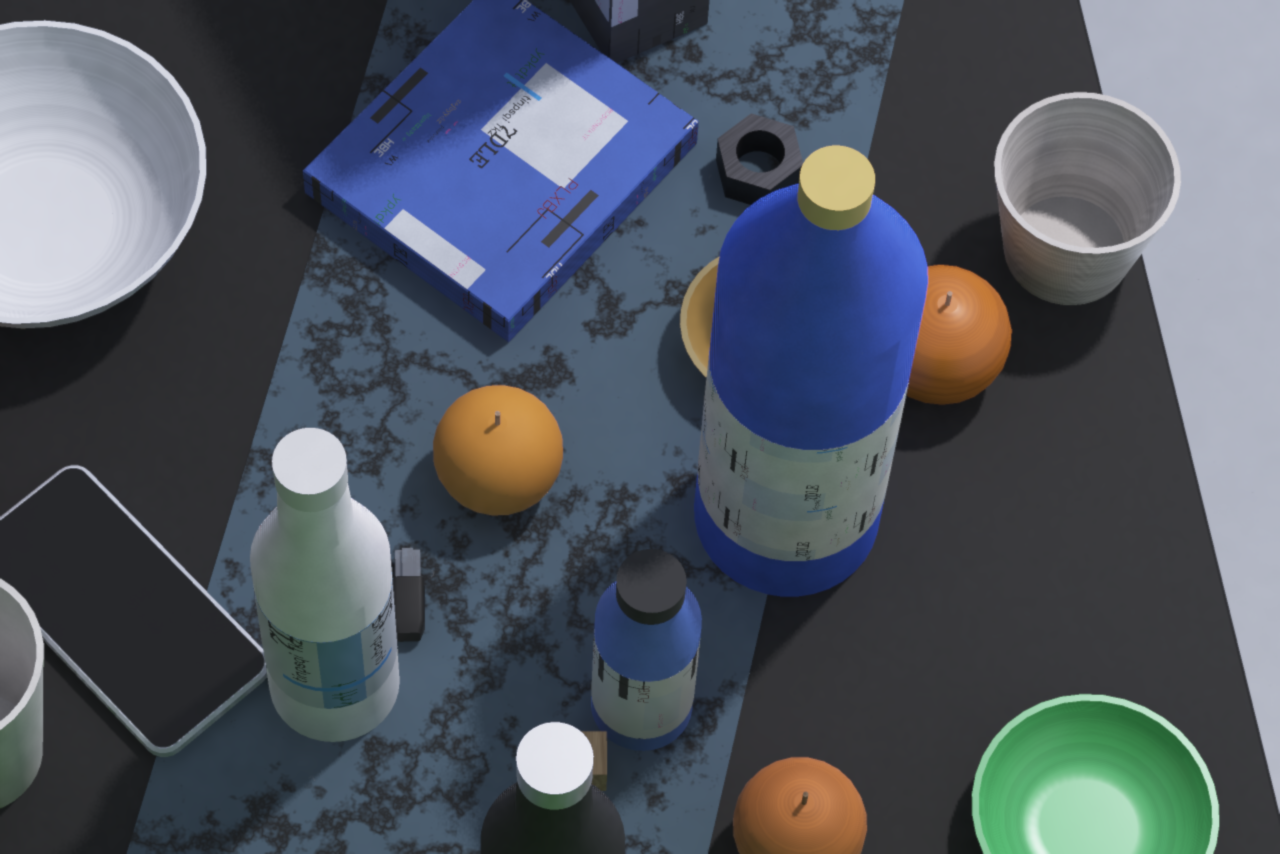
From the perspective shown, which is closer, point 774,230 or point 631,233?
point 774,230

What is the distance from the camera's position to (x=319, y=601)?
5.109ft

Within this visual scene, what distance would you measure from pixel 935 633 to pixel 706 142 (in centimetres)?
28.5

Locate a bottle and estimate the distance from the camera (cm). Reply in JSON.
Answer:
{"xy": [807, 378], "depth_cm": 153.1}

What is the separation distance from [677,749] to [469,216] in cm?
28.6

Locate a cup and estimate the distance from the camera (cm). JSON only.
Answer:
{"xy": [1081, 193], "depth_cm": 182.3}

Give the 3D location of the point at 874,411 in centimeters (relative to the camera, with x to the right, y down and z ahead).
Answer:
(10.0, -0.7, 157.4)

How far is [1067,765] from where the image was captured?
1.690 metres

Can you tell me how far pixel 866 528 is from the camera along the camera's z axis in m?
1.697

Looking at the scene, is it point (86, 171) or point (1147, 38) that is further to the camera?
point (1147, 38)

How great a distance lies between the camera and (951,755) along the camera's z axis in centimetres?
169.6

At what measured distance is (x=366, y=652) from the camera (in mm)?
1612

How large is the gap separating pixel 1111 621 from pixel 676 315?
25.8cm

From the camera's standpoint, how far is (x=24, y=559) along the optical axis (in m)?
1.716

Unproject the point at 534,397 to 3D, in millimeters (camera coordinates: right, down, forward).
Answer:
(-49, -14, 1724)

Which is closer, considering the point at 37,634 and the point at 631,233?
the point at 37,634

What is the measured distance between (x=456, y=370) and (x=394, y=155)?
0.372ft

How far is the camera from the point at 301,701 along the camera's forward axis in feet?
5.419

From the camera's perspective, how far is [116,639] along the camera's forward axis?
1699 millimetres
